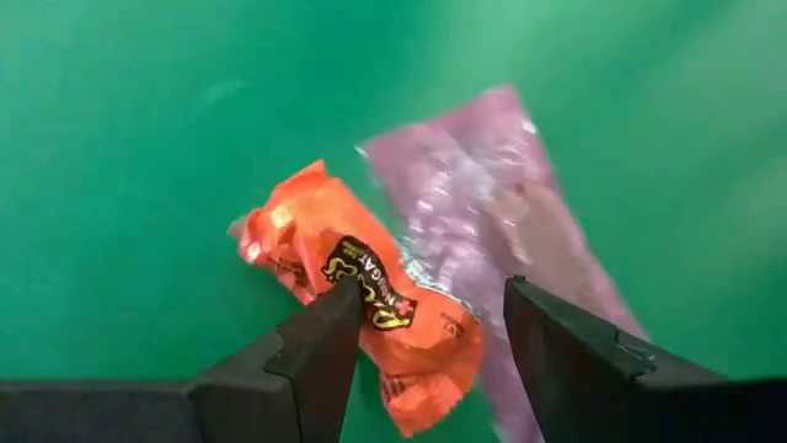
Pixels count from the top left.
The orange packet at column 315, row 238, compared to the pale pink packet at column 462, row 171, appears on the left side in the image.
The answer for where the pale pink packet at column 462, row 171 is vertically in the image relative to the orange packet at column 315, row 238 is up.
